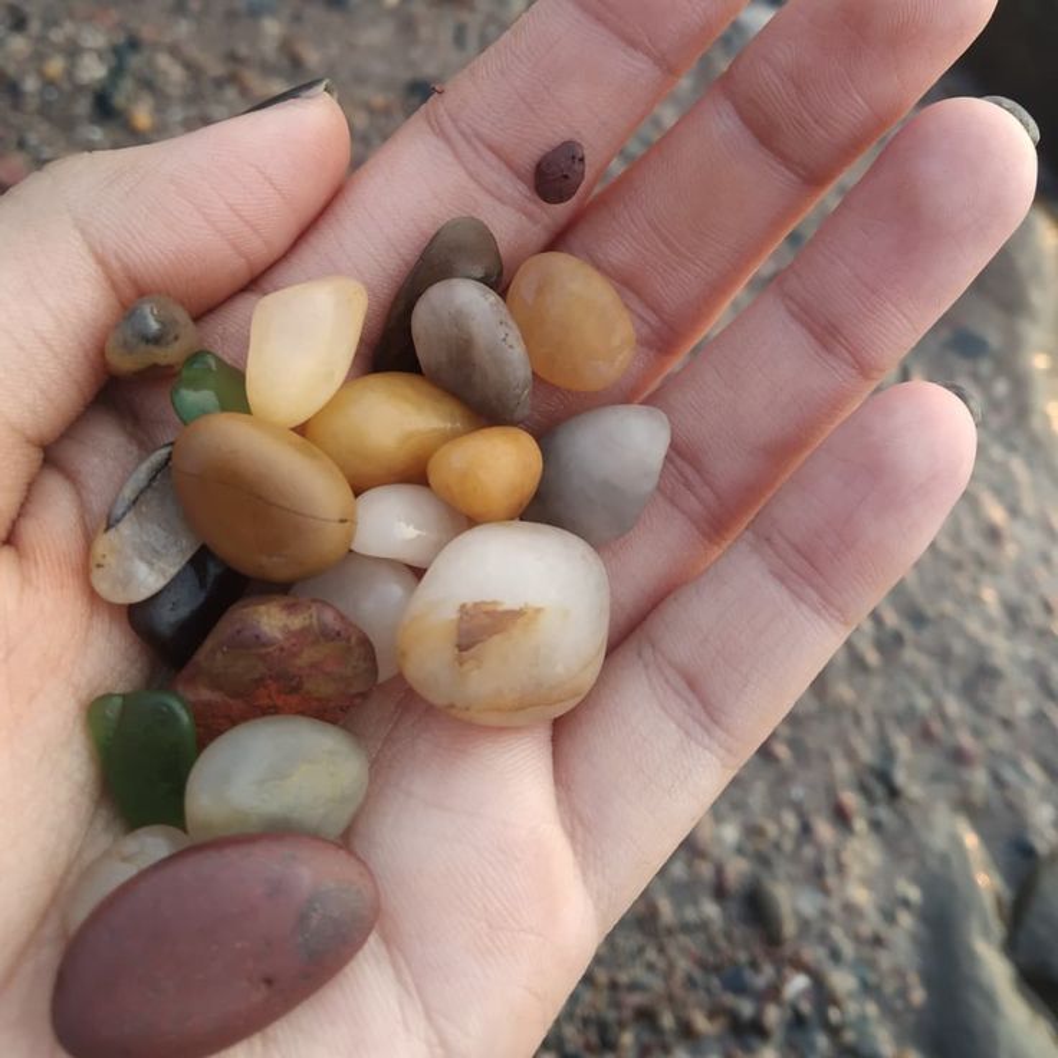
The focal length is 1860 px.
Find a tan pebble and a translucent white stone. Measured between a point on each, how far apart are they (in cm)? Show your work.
Tan pebble: at (388, 427), depth ~ 20.2 cm
Translucent white stone: at (508, 624), depth ~ 19.1 cm
Difference across the image ~ 2.5 cm
Depth difference = 20.2 - 19.1 = 1.1 cm
Total distance = sqrt(difference across the image**2 + depth difference**2) = sqrt(2.5**2 + 1.1**2) = 2.7 cm
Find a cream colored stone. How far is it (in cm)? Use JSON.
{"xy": [302, 347], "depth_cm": 20.3}
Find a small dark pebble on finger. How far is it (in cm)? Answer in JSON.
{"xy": [559, 173], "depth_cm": 21.9}
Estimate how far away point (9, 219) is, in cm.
20.2
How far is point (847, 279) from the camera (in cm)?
21.1
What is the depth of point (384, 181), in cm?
22.1
